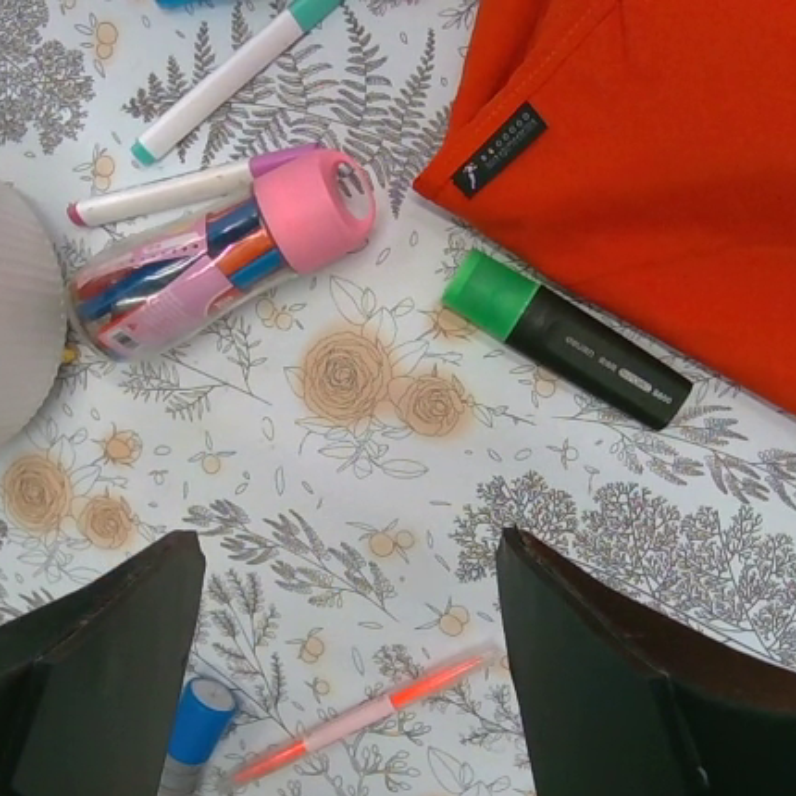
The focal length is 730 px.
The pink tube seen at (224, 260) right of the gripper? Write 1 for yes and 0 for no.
0
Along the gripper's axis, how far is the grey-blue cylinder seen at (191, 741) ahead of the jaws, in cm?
3.1
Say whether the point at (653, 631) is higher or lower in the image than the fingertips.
lower
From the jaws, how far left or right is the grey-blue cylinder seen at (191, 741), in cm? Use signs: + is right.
-7.4
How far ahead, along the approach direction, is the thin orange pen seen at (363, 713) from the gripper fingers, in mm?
41
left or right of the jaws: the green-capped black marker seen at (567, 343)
right
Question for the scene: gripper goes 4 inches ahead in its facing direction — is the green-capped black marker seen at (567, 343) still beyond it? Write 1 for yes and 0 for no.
1
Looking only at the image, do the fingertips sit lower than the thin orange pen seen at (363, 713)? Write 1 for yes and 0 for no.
0
